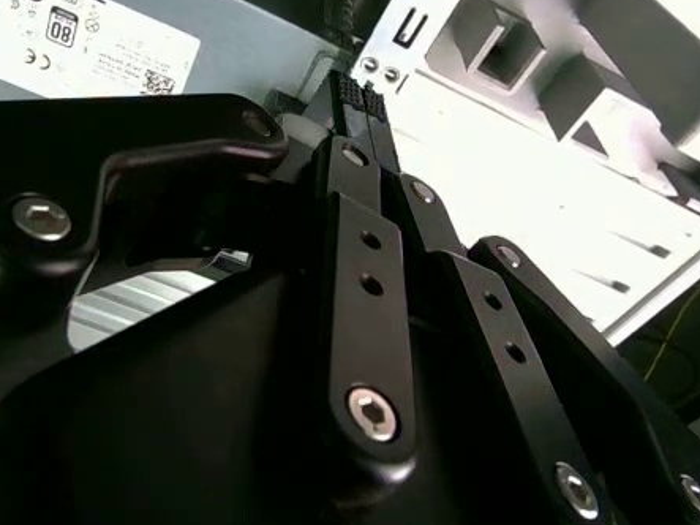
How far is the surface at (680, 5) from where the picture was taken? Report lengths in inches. About 13.4 in from the camera.
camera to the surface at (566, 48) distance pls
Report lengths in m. Roughly 0.356 m from the viewpoint.
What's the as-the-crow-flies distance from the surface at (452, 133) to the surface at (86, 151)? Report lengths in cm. 33.4 cm
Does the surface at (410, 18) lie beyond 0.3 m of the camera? No.
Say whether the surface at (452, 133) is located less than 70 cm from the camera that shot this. Yes.
